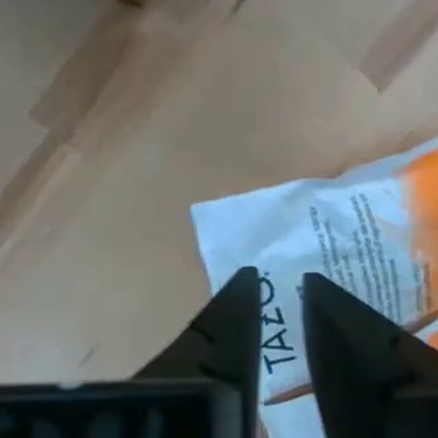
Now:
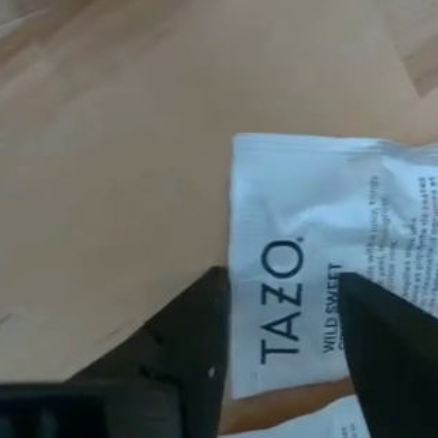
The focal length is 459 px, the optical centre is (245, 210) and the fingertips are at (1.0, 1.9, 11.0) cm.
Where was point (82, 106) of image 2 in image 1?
[106, 185]
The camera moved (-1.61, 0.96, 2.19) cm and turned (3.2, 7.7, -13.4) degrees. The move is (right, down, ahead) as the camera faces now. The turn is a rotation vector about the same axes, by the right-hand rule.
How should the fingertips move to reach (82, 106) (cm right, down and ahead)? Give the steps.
Match in image 1: (106, 185)
Lens distortion: small
With the camera's turn undone = (106, 185) rotated by (-3.2, -7.7, 13.4) degrees = (44, 169)
Parallax in y = 169 − 106 = 63 px
Pixels from centre = 169 − 210 = -41 px
Depth = (focal length × move down − pixels from centre × move ahead) / parallax = (459 × 0.96 − (-41) × 2.19) / 63 = (440.64 − (-89.79)) / 63 = 530.43 / 63 = 8.4 cm
Right of the camera = (x − centre x) × depth / focal length = (82 − 245) × 8.4 / 459 = -3.0 cm
Down from the camera = (y − centre y) × depth / focal length = (106 − 210) × 8.4 / 459 = -1.9 cm
From the fingertips = (right, down, depth) − fingertips = (-3.0, -1.9, 8.4) − (1.0, 1.9, 11.0) = (-4.0, -3.8, -2.6) cm
Between the fingers? no
